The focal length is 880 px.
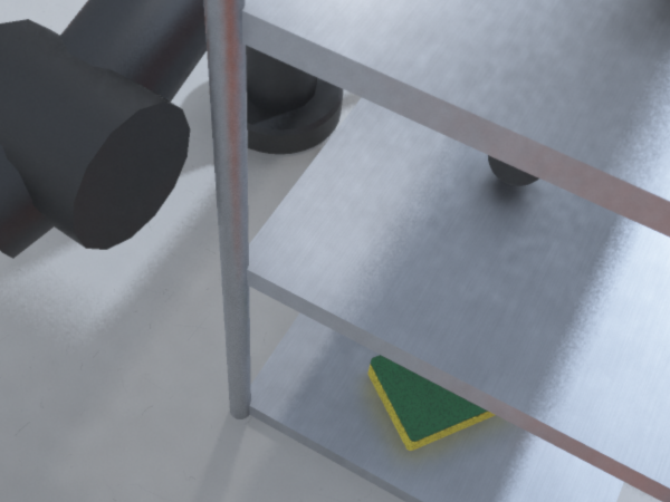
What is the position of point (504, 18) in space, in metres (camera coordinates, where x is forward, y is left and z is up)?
(0.371, -0.072, 0.099)

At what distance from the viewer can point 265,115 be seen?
835 millimetres

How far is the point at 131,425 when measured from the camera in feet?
2.257

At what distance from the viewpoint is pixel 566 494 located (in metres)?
0.663

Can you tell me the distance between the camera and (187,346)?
0.730 m

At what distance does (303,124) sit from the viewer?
83.2cm

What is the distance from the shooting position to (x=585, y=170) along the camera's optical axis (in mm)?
331

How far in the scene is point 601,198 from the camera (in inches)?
13.27

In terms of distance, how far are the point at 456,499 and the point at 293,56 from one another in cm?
40.8

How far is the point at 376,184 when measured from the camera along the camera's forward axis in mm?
567

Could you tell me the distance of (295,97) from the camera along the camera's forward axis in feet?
2.718

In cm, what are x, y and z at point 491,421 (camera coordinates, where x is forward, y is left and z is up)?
(69.3, -12.4, -13.5)

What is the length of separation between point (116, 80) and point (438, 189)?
212mm

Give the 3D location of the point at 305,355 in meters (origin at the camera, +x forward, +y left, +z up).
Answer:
(0.714, 0.024, -0.085)

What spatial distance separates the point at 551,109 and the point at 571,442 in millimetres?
218
